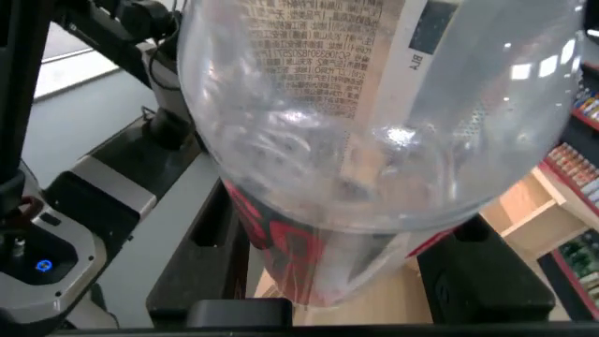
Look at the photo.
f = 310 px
(1) From where the camera stands, is the point at x=65, y=76 or the point at x=146, y=147 closer?
Solution: The point at x=146, y=147
(2) I want the depth gap: how far behind the point at x=20, y=227 is the point at x=72, y=140?
Solution: ~956 mm
(3) Please determine whether the point at x=369, y=311 is closer to the camera than the point at x=11, y=190. Answer yes or no.
Solution: No
(4) What's the depth to the point at x=16, y=203?
Solution: ~364 mm
